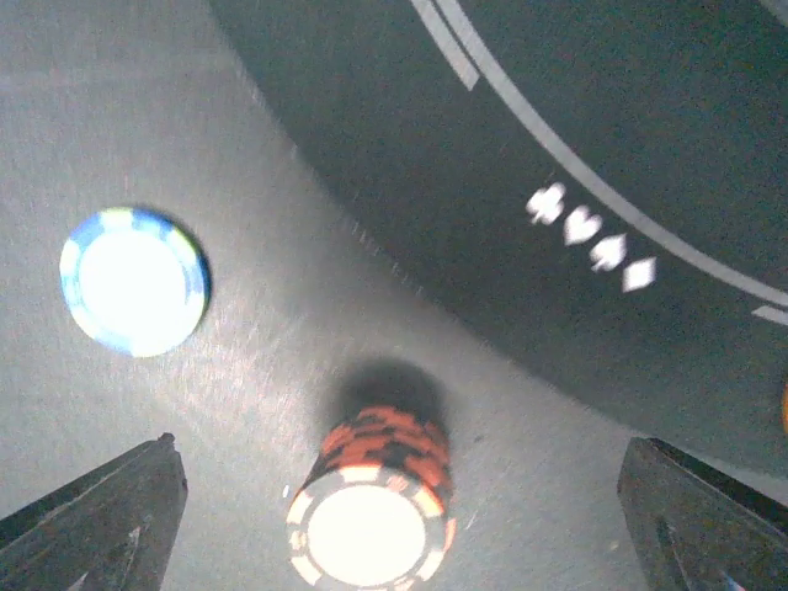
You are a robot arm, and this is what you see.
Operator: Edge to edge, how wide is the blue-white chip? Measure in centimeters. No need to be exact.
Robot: Best guess: 4 cm.
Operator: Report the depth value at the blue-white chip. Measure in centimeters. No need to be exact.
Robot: Looks like 13 cm.
